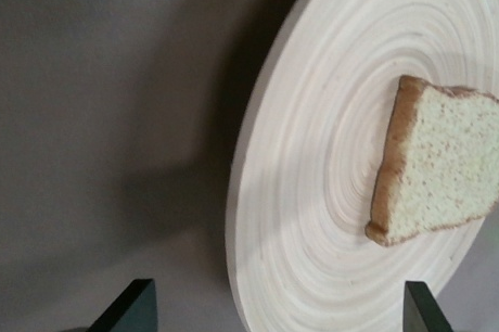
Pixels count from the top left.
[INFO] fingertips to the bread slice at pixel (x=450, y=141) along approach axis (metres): 0.146
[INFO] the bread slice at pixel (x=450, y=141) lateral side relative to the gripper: right
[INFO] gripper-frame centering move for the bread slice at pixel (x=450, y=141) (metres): right 0.115, up 0.053
